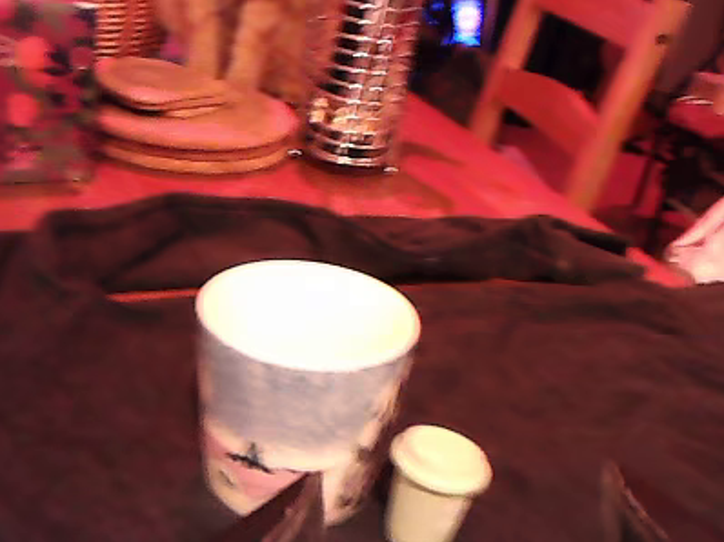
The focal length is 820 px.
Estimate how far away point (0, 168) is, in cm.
53.7
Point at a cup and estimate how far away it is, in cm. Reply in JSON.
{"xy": [306, 342], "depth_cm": 35.2}
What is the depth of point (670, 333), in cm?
51.4
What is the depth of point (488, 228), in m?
0.578
